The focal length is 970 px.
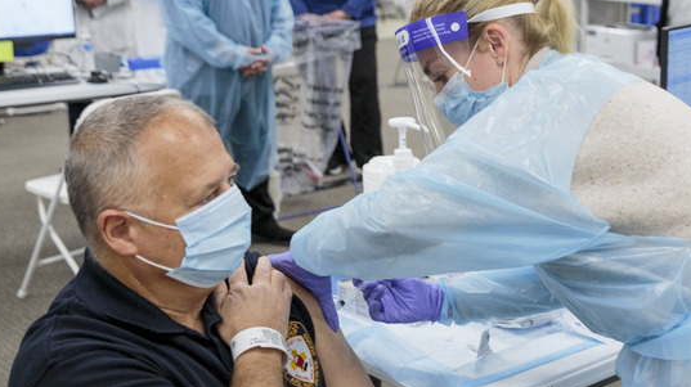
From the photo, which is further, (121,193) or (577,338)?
(577,338)

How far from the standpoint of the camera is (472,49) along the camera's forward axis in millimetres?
1410

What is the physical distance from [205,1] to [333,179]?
58.5 inches

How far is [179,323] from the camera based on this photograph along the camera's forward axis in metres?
1.35

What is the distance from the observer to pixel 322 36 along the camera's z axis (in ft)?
14.0

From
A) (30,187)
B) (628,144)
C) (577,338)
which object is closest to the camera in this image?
(628,144)

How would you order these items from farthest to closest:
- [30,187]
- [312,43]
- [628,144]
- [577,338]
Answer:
[312,43]
[30,187]
[577,338]
[628,144]

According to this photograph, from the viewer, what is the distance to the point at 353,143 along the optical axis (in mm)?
4878

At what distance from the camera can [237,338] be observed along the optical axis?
132 centimetres

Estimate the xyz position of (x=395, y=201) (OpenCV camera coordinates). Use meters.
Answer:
(0.06, 0.01, 1.21)

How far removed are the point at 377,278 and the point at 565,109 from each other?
33cm

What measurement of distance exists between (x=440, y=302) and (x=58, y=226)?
10.6 feet

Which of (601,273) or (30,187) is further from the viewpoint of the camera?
(30,187)

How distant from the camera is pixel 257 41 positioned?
3.80 metres

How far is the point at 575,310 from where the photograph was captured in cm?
136

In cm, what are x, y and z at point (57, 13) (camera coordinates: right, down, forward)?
(-118, -74, 405)

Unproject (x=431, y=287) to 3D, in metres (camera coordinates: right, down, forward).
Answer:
(0.14, 0.15, 1.54)

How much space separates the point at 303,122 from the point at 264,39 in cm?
61

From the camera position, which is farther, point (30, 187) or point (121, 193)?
point (30, 187)

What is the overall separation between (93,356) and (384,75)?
21.5 feet

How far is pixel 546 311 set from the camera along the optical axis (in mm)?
1575

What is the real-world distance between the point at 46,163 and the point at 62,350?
181 inches

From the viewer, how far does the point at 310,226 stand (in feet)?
4.42
